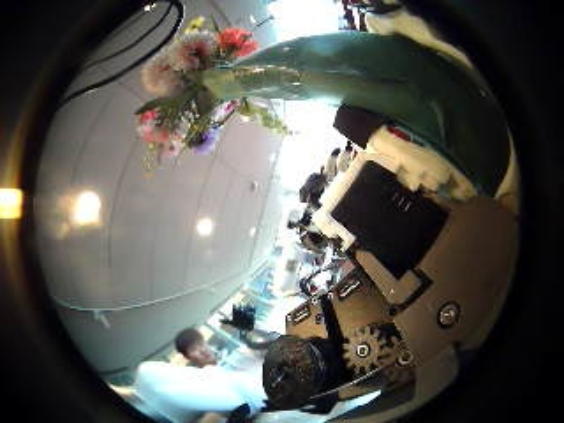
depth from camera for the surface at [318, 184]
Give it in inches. Roughly 11.1 in
